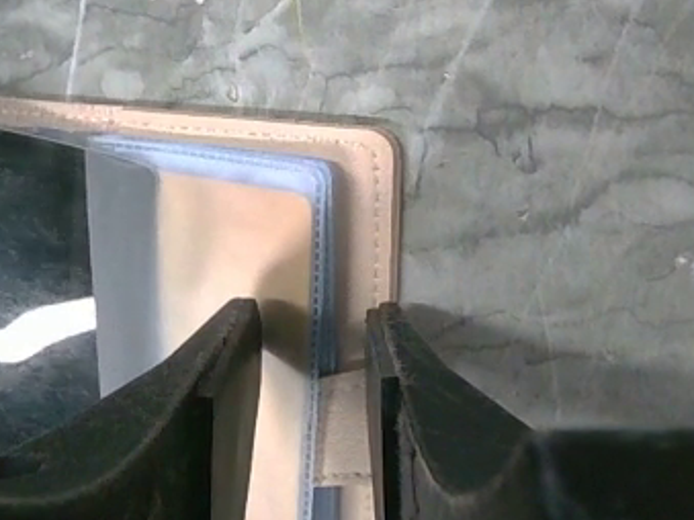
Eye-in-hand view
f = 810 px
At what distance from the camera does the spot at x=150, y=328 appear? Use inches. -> 6.5 inches
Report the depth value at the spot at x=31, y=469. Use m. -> 0.073 meters
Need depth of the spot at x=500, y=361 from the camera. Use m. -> 0.148 meters
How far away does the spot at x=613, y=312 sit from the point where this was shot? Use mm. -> 138 millimeters
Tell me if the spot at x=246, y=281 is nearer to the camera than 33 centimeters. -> yes
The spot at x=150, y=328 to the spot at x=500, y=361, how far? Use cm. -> 7.1 centimeters
